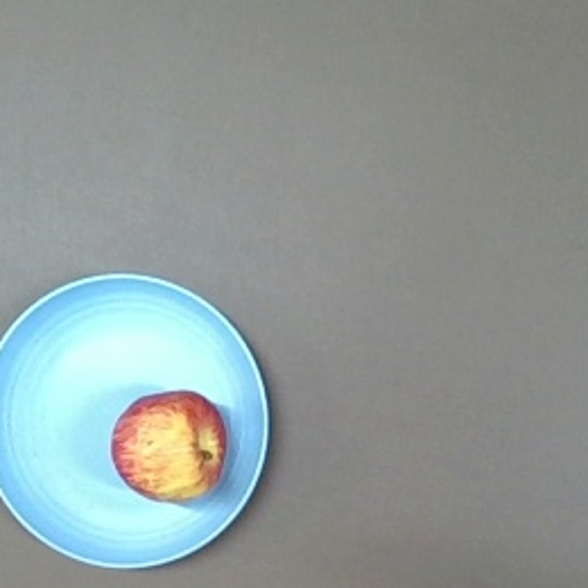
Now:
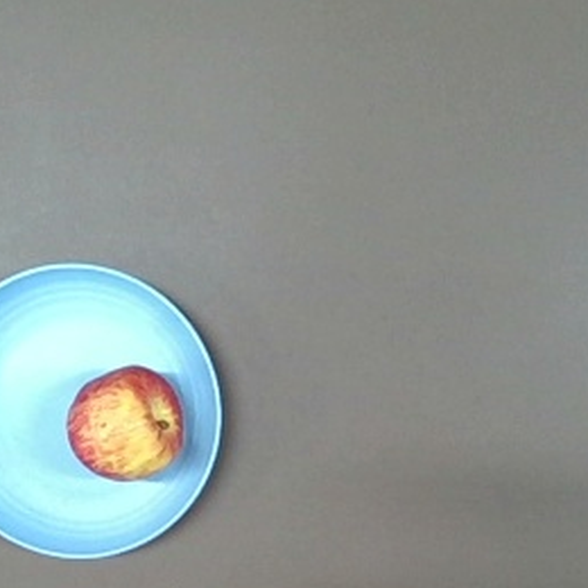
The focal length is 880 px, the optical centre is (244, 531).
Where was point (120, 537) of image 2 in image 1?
[137, 552]
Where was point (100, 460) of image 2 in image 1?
[138, 475]
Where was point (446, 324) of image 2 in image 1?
[502, 424]
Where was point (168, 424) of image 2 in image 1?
[211, 455]
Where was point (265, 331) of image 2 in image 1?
[326, 388]
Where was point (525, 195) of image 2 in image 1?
out of view
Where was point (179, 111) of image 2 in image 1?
[295, 159]
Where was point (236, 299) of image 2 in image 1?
[305, 351]
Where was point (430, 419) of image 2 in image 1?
[465, 511]
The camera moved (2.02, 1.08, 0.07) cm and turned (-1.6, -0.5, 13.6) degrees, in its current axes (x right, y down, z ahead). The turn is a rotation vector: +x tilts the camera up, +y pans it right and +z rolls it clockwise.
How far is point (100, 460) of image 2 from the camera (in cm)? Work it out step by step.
In image 1: (138, 475)
Lens distortion: small
Without the rotation = (138, 475) rotated by (1.6, 0.5, -13.6) degrees = (132, 476)
Parallax in x = 132 - 100 = 32 px
Pixels from centre = 132 - 244 = -112 px
Depth = (focal length · move right - pixels from centre · move ahead) / parallax = (880 · 2.02 - (-112) · 0.07) / 32 = (1777.6 - (-7.84)) / 32 = 1785.44 / 32 = 55.8 cm
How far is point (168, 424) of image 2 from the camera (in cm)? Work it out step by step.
In image 1: (211, 455)
Lens distortion: small
Without the rotation = (211, 455) rotated by (1.6, 0.5, -13.6) degrees = (199, 439)
Parallax in x = 199 - 168 = 31 px
Pixels from centre = 199 - 244 = -45 px
Depth = (focal length · move right - pixels from centre · move ahead) / parallax = (880 · 2.02 - (-45) · 0.07) / 31 = (1777.6 - (-3.15)) / 31 = 1780.75 / 31 = 57.4 cm
